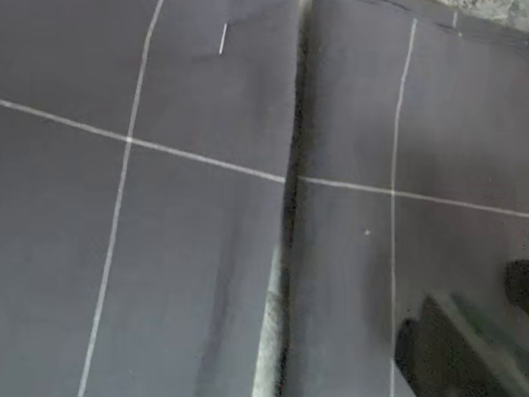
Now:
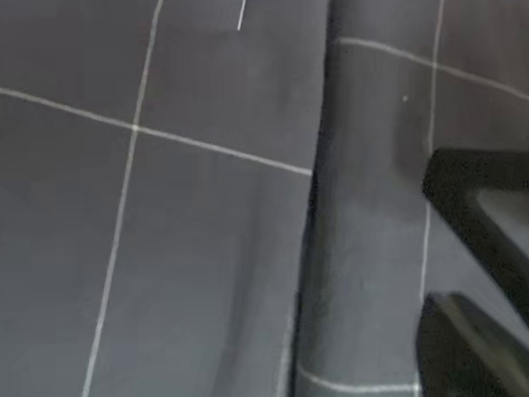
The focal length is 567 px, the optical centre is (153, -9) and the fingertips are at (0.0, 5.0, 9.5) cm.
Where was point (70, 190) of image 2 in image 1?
[70, 195]
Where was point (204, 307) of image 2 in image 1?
[189, 302]
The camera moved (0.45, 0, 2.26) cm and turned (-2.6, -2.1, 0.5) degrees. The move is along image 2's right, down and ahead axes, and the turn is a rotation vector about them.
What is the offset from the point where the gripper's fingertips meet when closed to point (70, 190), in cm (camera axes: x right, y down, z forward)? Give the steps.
Match in image 1: (70, 195)
Lens distortion: small
Without the rotation = (70, 195) rotated by (2.6, 2.1, -0.5) degrees = (94, 166)
Parallax in x = 94 - 70 = 24 px
Pixels from centre = 94 - 153 = -59 px
Depth = (focal length * move right - pixels from centre * move ahead) / parallax = (567 * 0.45 - (-59) * 2.26) / 24 = (255.15 - (-133.34)) / 24 = 388.49 / 24 = 16.2 cm
Right of the camera ~ -2.4 cm
Down from the camera ~ 5.3 cm
Offset = (right, down, depth) - fingertips = (-2.4, 5.3, 16.2) - (0.0, 5.0, 9.5) = (-2.4, 0.3, 6.7) cm
If I closed now, would that point be between the fingertips? no
